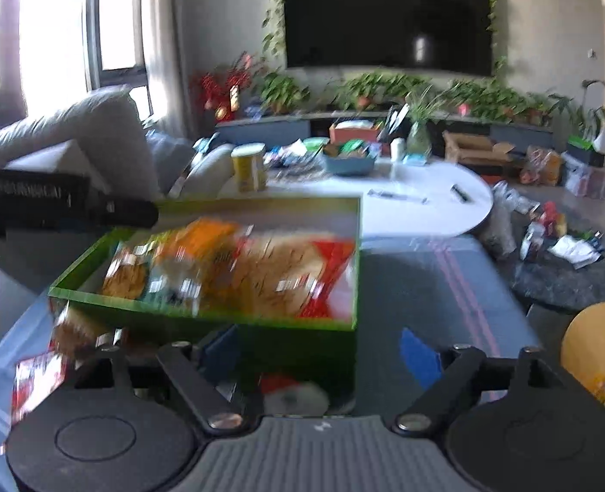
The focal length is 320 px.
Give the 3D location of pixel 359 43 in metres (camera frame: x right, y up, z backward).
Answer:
(0.369, 1.388, -1.868)

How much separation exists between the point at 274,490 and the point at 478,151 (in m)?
2.135

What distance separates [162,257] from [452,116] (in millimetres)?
2227

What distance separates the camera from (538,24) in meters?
1.559

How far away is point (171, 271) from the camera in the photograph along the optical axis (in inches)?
8.09

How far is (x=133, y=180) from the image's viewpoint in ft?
1.598

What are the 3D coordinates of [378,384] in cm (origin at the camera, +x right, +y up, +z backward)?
(5.1, -9.5, -20.4)

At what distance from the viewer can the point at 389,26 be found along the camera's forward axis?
70.04 inches

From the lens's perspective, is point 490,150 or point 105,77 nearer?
point 105,77

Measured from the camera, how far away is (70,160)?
34.9 cm

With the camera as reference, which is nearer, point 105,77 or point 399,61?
point 105,77

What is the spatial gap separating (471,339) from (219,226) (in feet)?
0.723

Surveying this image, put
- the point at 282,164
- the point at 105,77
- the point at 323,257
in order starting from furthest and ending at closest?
the point at 105,77, the point at 282,164, the point at 323,257

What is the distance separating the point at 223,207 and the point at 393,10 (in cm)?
218.3

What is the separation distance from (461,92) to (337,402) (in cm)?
232.9

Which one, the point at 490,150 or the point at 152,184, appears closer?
the point at 152,184

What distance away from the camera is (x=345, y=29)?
182.0 centimetres

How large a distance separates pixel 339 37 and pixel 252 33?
1.979 ft

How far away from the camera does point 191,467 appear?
0.045 meters

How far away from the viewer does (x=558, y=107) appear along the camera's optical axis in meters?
1.774

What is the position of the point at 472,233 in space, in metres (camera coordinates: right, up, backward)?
(0.344, 0.027, -0.589)

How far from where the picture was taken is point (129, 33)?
149.5 cm

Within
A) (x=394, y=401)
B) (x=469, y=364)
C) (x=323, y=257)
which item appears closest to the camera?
(x=469, y=364)
